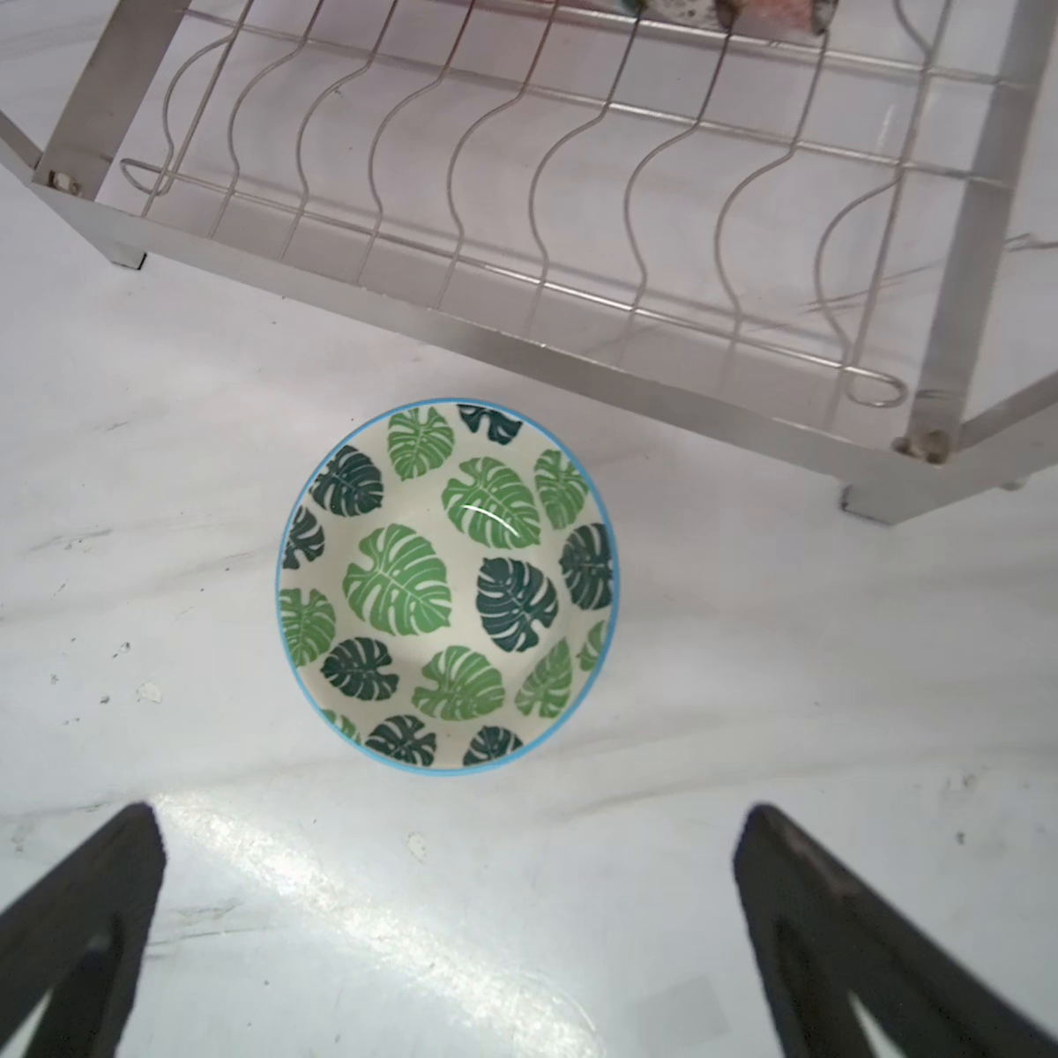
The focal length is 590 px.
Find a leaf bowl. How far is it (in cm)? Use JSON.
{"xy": [444, 556], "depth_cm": 25.4}
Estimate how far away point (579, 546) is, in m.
0.214
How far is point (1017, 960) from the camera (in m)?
0.205
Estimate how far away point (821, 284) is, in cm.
26.2
